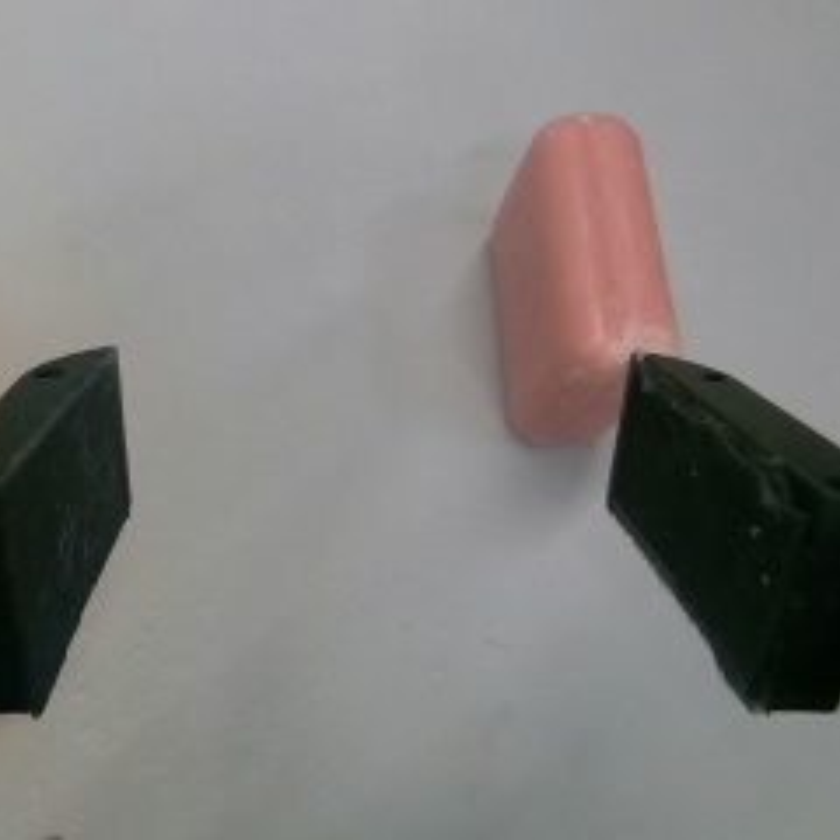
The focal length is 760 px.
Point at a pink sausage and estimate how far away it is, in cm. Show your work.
Position in the image: (575, 250)
Opposite edges: (564, 117), (599, 433)
Apparent span = sqrt((599 - 564)^2 + (433 - 117)^2) = 318 px
Physical span: about 8.4 cm
Depth = focal length * physical span / apparent span = 760 * 8.4 / 318 = 20.1 cm
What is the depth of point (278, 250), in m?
0.24
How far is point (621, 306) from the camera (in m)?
0.18
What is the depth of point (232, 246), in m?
0.24
